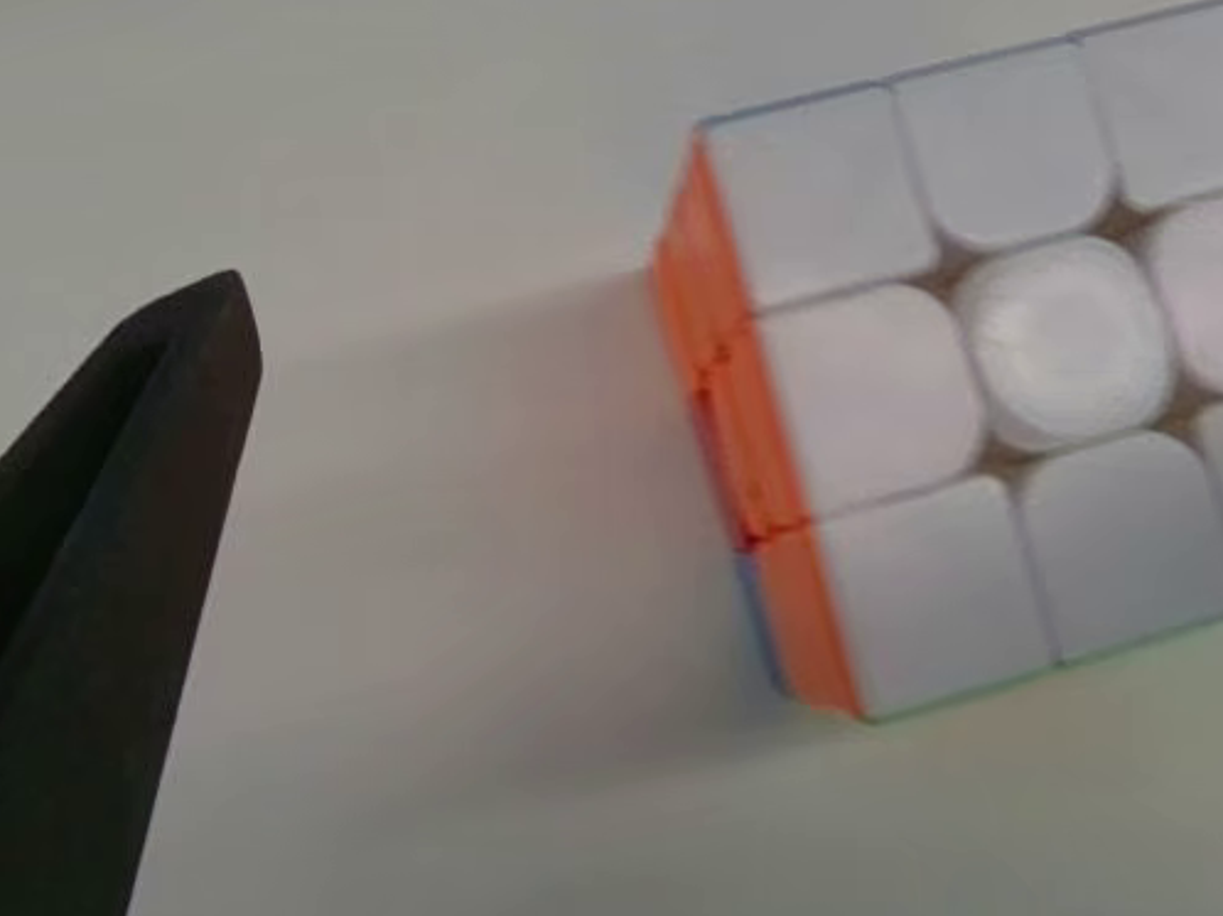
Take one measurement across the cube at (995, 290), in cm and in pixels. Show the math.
Real size ≈ 5.5 cm
Edges: (924, 69), (1111, 648)
Size in pixels = √((1111 − 924)² + (648 − 69)²) = 608 px
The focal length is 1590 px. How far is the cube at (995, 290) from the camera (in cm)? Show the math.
Distance from the camera = focal length × real size ÷ size in pixels = 1590 × 5.5 ÷ 608 = 14.4 cm
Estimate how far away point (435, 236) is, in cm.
19.5
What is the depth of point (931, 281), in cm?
14.4
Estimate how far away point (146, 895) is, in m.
0.18
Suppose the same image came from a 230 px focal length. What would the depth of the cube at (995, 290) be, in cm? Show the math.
Distance from the camera = focal length × real size ÷ size in pixels = 230 × 5.5 ÷ 608 = 2.1 cm
